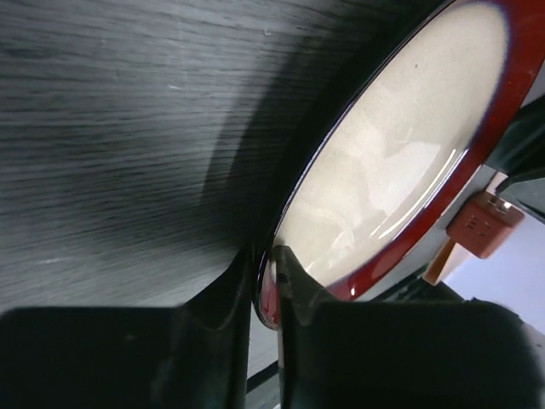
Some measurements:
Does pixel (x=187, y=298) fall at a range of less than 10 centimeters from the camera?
No.
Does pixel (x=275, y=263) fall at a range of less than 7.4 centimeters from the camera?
No.
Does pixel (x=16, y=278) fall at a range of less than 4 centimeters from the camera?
No.
